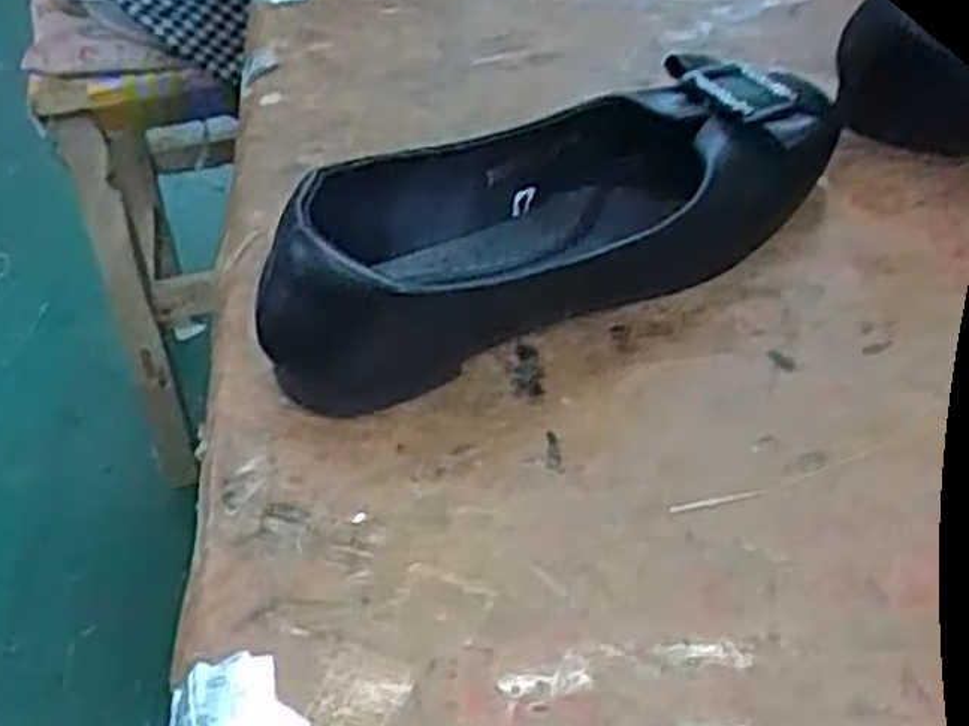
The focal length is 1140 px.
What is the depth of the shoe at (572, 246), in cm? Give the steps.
Edge pixels: (253, 321), (839, 126)
Actual span parallel to the image plane ≈ 21.2 cm
Span in the image = sqrt((839 - 253)^2 + (321 - 126)^2) = 618 px
Distance from the camera = focal length * actual span / span in the image = 1140 * 21.2 / 618 = 39.1 cm
